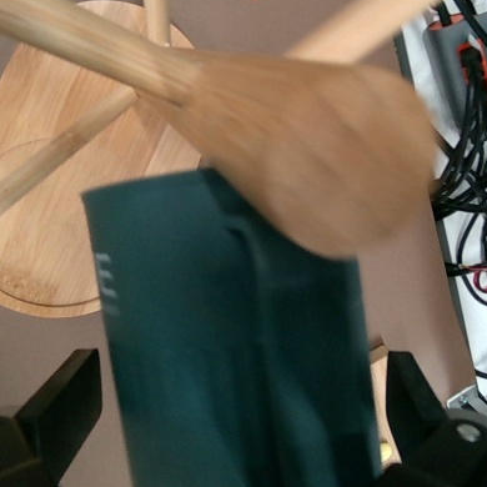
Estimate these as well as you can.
distance from fingertips to the wooden cutting board at 26,259: 22.0 cm
